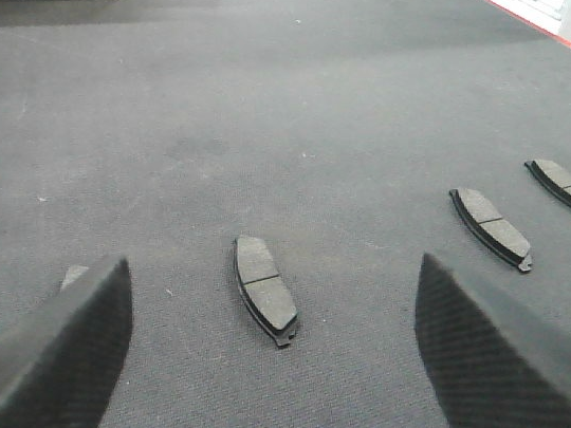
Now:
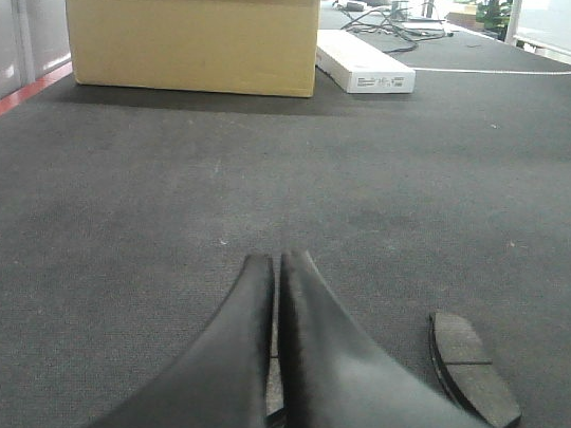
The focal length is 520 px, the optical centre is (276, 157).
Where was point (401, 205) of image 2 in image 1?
[213, 127]
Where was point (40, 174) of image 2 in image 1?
out of view
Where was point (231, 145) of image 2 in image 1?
[36, 73]
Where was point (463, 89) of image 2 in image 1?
out of view
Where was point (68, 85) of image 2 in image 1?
out of view
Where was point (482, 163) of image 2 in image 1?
[286, 67]
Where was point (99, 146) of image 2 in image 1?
out of view
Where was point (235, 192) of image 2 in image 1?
[48, 135]
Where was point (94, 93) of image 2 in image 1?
out of view
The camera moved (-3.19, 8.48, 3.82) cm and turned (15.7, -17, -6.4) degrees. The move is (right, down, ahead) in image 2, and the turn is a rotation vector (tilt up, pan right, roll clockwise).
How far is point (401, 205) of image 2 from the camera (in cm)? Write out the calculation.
Same point in image 1: (213, 127)
Lens distortion: small
With the camera's turn undone = (213, 127) rotated by (-15.7, 17, 6.4) degrees = (365, 274)
Disparity in y = 274 - 205 = 69 px
Pixels from centre = 274 - 157 = 117 px
Depth = (focal length · move down - pixels from centre · move ahead) / disparity = (520 · 8.48 - 117 · 3.82) / 69 = (4409.6 - 446.94) / 69 = 3962.66 / 69 = 57.4 cm
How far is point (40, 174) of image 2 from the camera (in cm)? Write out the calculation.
Same point in image 1: out of view, so can't triangulate
Depth by eye ≈ 60.7 cm
